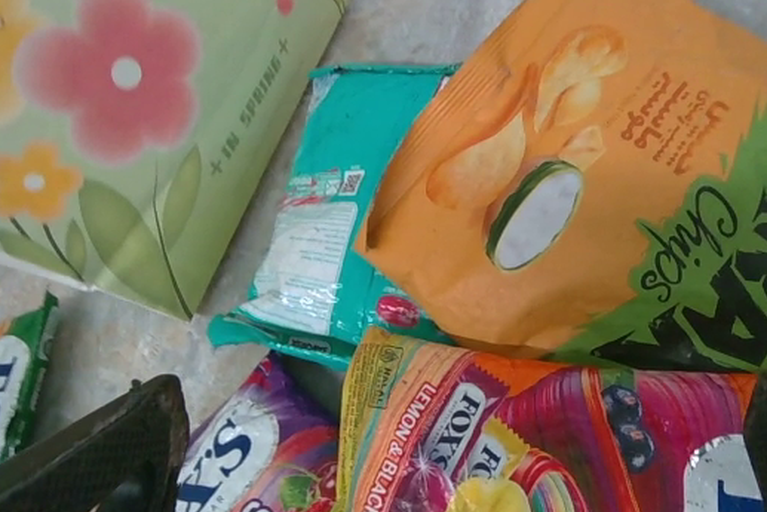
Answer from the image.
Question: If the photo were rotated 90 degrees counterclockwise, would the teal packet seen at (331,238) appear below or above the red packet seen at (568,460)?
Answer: Below.

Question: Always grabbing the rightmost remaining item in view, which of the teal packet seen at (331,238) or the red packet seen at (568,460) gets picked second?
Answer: The teal packet.

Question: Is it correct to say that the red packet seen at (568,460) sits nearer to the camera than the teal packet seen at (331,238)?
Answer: Yes.

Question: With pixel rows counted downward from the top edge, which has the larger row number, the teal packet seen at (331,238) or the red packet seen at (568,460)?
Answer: The red packet.

